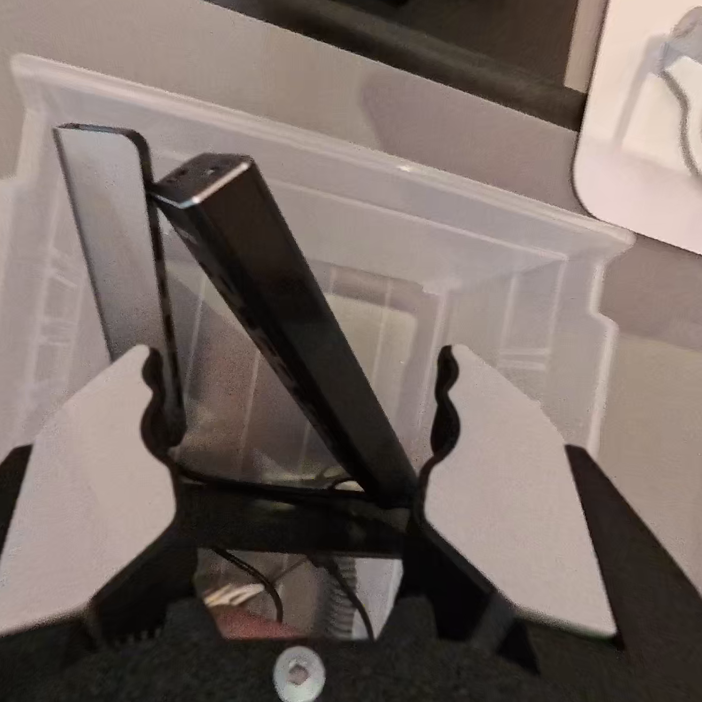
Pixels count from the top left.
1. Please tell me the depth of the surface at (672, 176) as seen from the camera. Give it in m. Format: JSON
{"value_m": 0.318}
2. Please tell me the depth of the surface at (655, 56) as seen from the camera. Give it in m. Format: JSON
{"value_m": 0.312}
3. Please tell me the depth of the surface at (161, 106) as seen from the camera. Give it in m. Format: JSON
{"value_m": 0.124}
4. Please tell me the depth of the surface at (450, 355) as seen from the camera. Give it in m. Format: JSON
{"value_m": 0.119}
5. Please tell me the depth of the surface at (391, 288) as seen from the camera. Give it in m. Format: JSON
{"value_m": 0.259}
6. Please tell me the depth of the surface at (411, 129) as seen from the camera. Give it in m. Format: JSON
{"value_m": 0.263}
